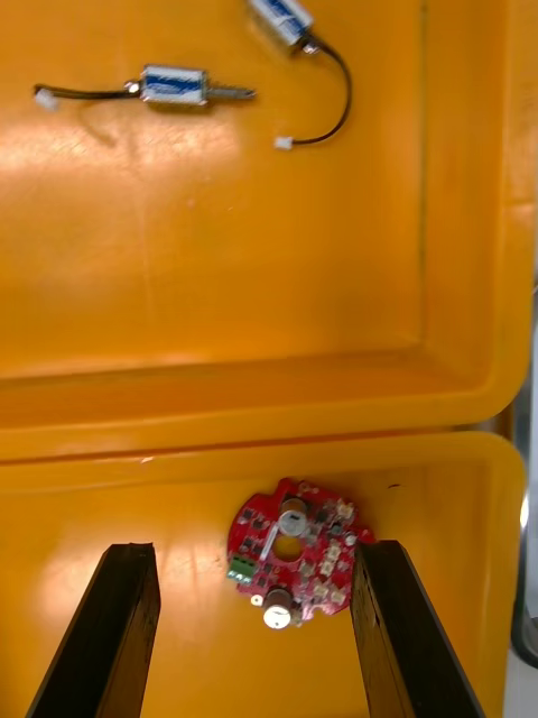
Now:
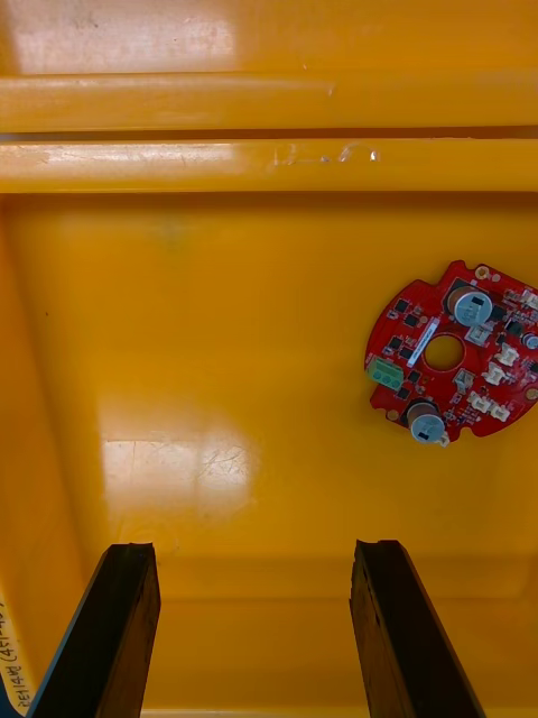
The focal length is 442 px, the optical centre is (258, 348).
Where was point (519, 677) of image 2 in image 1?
out of view
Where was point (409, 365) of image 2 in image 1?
[262, 559]
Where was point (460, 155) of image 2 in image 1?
[221, 460]
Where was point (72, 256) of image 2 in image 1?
out of view
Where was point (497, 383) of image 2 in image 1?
[329, 573]
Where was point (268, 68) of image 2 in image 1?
[120, 360]
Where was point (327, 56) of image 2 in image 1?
[161, 350]
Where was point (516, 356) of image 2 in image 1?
[339, 551]
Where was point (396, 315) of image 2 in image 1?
[245, 521]
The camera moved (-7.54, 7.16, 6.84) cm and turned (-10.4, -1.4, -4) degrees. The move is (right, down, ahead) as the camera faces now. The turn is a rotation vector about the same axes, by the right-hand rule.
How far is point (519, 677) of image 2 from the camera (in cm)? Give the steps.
Match in image 1: out of view, so can't triangulate
Depth by eye ≈ 26.6 cm
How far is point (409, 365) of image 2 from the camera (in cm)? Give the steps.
Match in image 1: (262, 559)
Lens distortion: small
Corrected for the turn = (262, 559) rotated by (10.4, 1.4, 4) degrees = (261, 468)
Parallax in x = 261 - 409 = -148 px
Pixels from centre = 261 - 258 = 3 px
Depth = (focal length · move right - pixels from centre · move ahead) / parallax = (442 · (-7.54) - 3 · 6.84) / (-148) = (-3332.68 - 20.52) / (-148) = -3353.2 / (-148) = 22.7 cm
